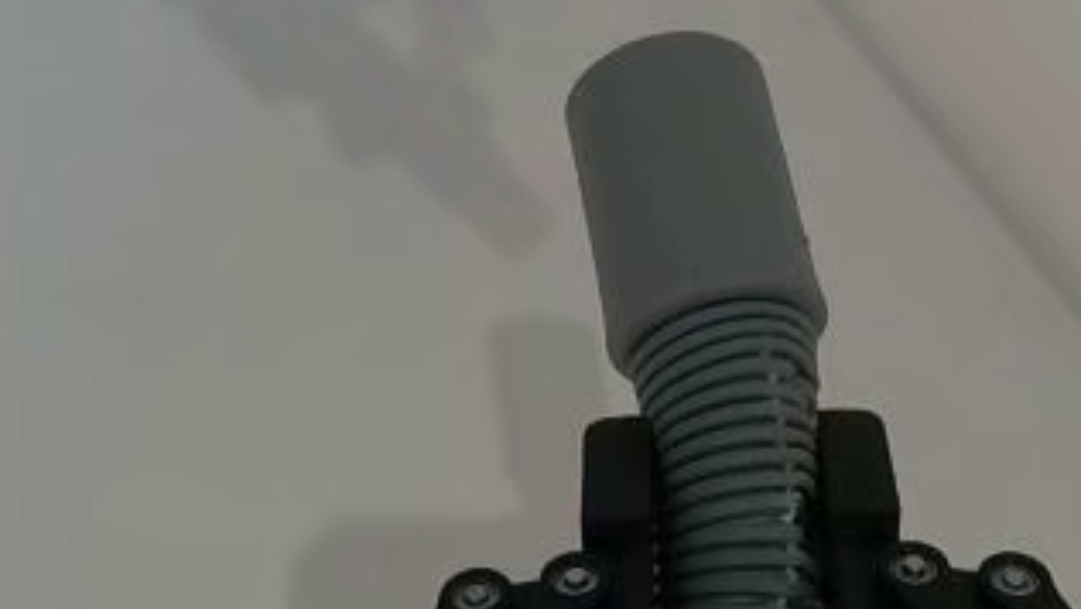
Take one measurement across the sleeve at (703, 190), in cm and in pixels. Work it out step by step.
Real size ≈ 2.6 cm
Endpoints: (587, 213), (788, 174)
Size in the image = √((788 − 587)² + (213 − 174)²) = 205 px
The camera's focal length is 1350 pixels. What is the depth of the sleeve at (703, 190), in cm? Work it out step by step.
Distance = focal length × real size ÷ size in the image = 1350 × 2.6 ÷ 205 = 17.1 cm
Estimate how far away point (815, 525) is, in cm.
15.8
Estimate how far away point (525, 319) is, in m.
0.35
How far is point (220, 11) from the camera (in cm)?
39.1
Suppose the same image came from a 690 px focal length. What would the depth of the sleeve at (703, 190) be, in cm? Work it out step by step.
Distance = focal length × real size ÷ size in the image = 690 × 2.6 ÷ 205 = 8.8 cm
